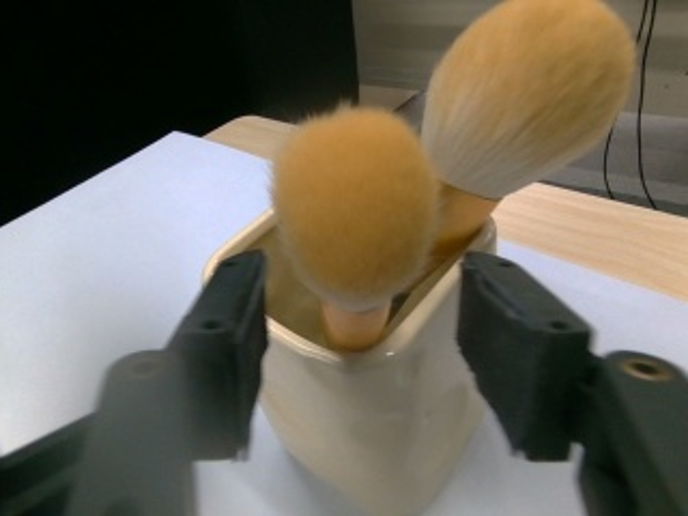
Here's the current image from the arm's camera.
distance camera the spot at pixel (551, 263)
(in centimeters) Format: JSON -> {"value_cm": 28.5}
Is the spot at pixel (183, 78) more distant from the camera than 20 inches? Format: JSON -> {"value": true}
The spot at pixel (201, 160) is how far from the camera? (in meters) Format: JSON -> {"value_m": 0.477}
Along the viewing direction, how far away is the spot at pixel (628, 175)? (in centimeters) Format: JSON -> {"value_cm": 133.3}
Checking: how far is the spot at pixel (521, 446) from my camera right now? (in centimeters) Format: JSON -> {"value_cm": 8.0}
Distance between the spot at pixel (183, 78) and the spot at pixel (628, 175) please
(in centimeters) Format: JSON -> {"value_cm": 119.7}
